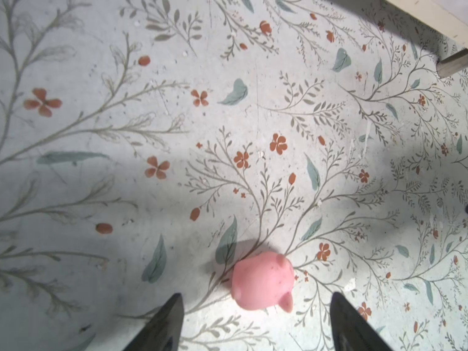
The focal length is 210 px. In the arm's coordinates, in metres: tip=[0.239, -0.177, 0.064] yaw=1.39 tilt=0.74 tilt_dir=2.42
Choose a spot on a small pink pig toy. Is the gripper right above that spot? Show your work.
Small pink pig toy: pixel (261, 280)
Where the gripper would land: (229, 284)
Error right in the picture ≈ 0.018 m
Error up in the picture ≈ 0.002 m
Picture right, in the arm's axes = (cos(yaw), sin(yaw)) = (cos(1.39), sin(1.39)) = (0.180, 0.984)
Picture up, in the arm's axes = (-sin(yaw), cos(yaw)) = (-0.984, 0.180)
Move = error right · picture right + error up · picture up = 0.018 · (0.180, 0.984) + 0.002 · (-0.984, 0.180) = (0.001, 0.018) m
Goal = tip + move = (0.239, -0.177) + (0.001, 0.018) = (0.240, -0.159) m
Distance to move = √(0.001² + 0.018²) = 0.018 m
Lined up (within 0.02 m)? 0.018 < 0.02, so yes
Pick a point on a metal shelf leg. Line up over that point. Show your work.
Metal shelf leg: pixel (461, 59)
Where the gripper would land: (229, 284)
Error right in the picture ≈ 0.318 m
Error up in the picture ≈ 0.234 m
Picture right, in the arm's axes = (cos(yaw), sin(yaw)) = (cos(1.39), sin(1.39)) = (0.180, 0.984)
Picture up, in the arm's axes = (-sin(yaw), cos(yaw)) = (-0.984, 0.180)
Move = error right · picture right + error up · picture up = 0.318 · (0.180, 0.984) + 0.234 · (-0.984, 0.180) = (-0.173, 0.355) m
Goal = tip + move = (0.239, -0.177) + (-0.173, 0.355) = (0.066, 0.178) m
Distance to move = √((-0.173)² + 0.355²) = 0.395 m
Lined up already (within 0.02 m)? 0.395 ≥ 0.02, so no
